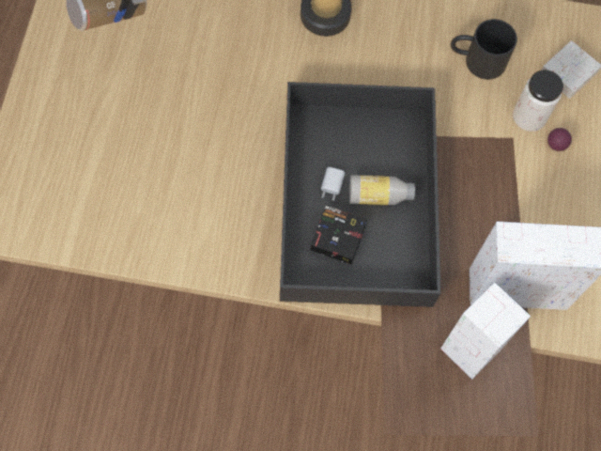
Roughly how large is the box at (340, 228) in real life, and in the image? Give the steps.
Real size ~ 8.1 cm
Edge pixels: (331, 256), (346, 213)
Size in the image = sqrt((346 - 331)**2 + (256 - 213)**2) = 46 px
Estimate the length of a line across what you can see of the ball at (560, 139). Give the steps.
Real size ~ 4.0 cm
Edge pixels: (547, 139), (571, 139)
Size in the image = 571 - 547 = 24 px
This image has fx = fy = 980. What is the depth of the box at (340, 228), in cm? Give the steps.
Depth = focal length * real size / size in the image = 980 * 8.1 / 46 = 172.6 cm
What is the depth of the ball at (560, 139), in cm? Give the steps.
Depth = focal length * real size / size in the image = 980 * 4.0 / 24 = 163.3 cm
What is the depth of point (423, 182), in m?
1.729
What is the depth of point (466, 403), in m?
1.587
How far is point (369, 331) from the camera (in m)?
2.313
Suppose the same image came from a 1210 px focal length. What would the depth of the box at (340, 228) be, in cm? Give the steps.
Depth = focal length * real size / size in the image = 1210 * 8.1 / 46 = 213.1 cm
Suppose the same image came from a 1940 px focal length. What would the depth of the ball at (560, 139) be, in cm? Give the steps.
Depth = focal length * real size / size in the image = 1940 * 4.0 / 24 = 323.3 cm
